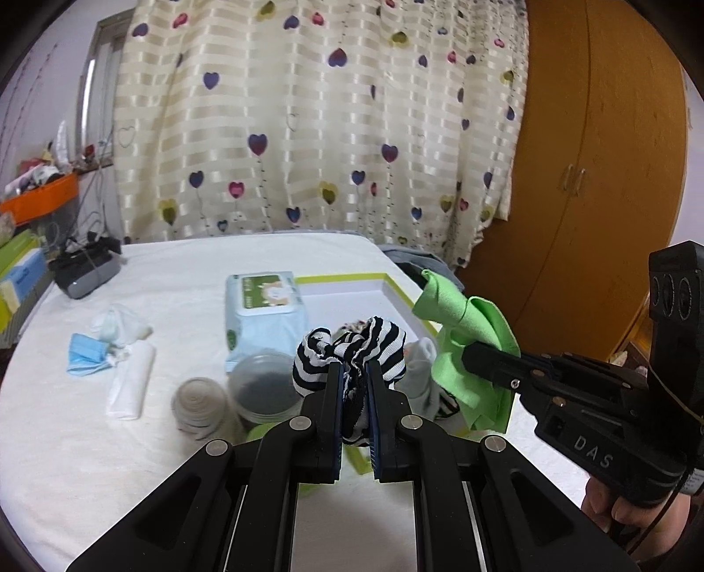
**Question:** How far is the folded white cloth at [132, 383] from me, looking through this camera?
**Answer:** 21.0 cm

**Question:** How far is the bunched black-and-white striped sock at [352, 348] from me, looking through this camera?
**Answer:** 11.6 cm

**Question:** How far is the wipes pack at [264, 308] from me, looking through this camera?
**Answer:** 26.5 cm

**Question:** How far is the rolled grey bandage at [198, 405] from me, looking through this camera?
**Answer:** 15.7 cm

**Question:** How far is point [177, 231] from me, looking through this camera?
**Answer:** 60.0 cm

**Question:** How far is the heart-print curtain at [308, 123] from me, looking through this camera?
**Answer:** 61.8 cm

